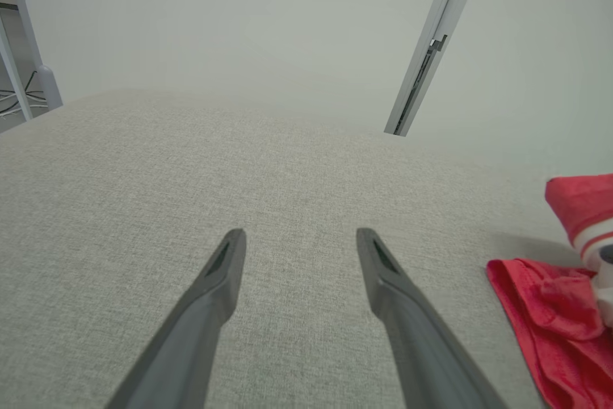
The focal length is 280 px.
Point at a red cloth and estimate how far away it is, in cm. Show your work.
Pixel: (586, 378)
Opposite edges: (525, 358), (601, 321)
Apparent size = √((601 - 525)² + (358 - 321)²) = 85 px
Real size ≈ 5.1 cm
Distance = focal length × real size / apparent size = 280 × 5.1 / 85 = 16.8 cm
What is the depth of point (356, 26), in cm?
66.3
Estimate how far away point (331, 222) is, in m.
0.237
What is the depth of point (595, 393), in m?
0.153
